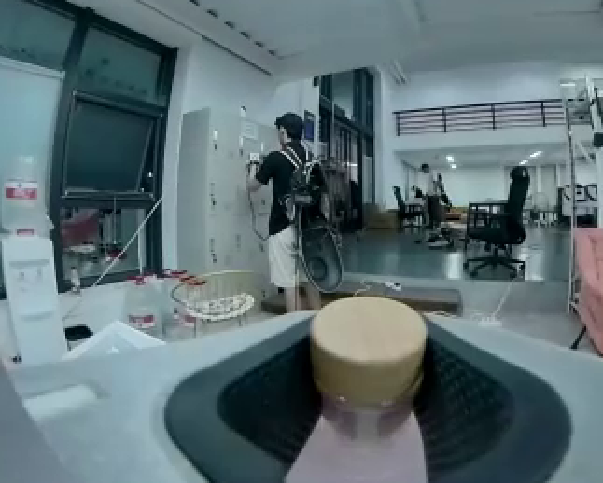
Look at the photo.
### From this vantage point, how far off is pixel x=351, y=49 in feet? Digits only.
8.7

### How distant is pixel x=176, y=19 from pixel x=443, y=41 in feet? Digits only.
8.6

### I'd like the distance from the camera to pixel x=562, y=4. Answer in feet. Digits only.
4.0

